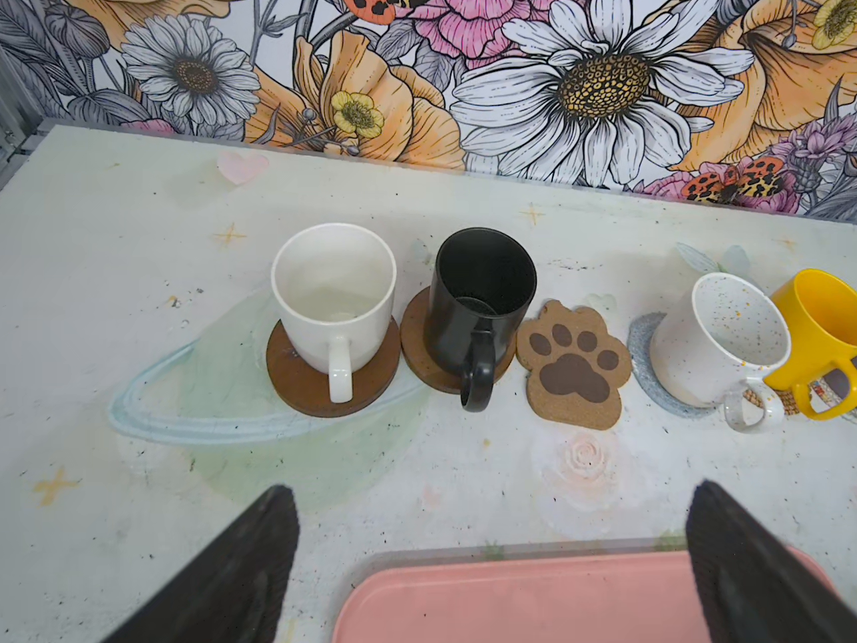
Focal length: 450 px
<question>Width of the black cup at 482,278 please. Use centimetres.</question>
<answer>about 7 cm</answer>
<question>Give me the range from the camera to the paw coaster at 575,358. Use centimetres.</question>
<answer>about 44 cm</answer>
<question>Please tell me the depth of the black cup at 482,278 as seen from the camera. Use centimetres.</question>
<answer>about 40 cm</answer>
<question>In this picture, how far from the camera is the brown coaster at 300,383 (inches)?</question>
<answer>about 14 in</answer>
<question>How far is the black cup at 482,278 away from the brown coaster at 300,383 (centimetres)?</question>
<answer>about 17 cm</answer>
